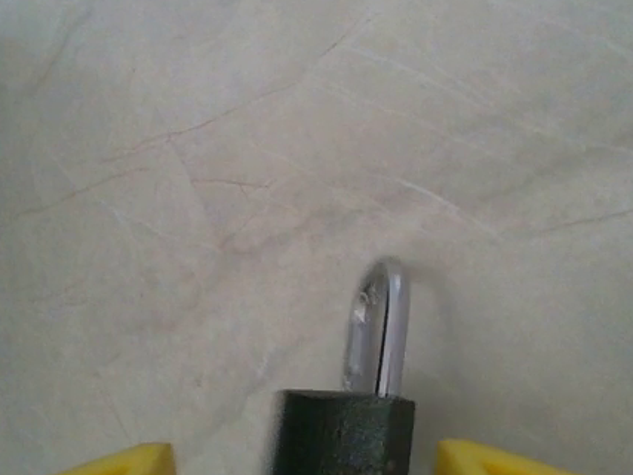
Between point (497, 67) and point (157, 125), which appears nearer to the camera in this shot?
point (497, 67)

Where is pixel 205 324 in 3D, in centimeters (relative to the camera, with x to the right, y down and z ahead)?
(-3.1, 2.4, 16.0)

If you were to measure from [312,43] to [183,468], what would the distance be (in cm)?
12.0

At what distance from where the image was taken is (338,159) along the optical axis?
147 mm

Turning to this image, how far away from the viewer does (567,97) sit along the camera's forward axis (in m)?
0.12

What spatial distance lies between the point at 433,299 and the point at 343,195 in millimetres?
34

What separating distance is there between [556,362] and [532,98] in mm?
56

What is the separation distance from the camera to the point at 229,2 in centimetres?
17.1

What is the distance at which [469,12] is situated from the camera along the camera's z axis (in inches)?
5.35

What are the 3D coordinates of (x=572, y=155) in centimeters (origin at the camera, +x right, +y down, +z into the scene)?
(5.3, -1.7, 12.2)

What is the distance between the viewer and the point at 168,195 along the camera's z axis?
17.3 centimetres

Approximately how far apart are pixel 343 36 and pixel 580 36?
0.184ft

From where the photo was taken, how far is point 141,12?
0.618ft

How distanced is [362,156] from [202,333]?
65 millimetres

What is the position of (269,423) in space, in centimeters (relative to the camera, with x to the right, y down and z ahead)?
(-1.2, 4.7, 14.7)

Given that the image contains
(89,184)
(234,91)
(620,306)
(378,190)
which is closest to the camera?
(620,306)

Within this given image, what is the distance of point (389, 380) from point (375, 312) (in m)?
0.02

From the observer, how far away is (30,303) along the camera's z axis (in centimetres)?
19.7

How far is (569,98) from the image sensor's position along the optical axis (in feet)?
0.40

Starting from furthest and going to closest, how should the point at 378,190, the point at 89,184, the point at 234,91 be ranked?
the point at 89,184
the point at 234,91
the point at 378,190

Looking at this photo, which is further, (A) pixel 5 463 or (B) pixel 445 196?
(A) pixel 5 463

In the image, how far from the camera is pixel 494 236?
0.13 metres

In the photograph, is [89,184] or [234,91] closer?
[234,91]
